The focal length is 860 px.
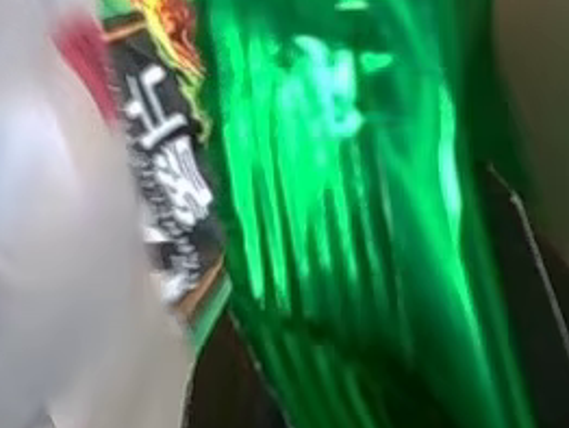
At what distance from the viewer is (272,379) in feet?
0.21

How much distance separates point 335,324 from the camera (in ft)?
0.20

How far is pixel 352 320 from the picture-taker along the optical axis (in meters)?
0.06

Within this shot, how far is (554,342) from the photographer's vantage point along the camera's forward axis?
2.67 inches

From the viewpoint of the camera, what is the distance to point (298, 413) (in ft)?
0.21

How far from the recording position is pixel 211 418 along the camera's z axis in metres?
0.07
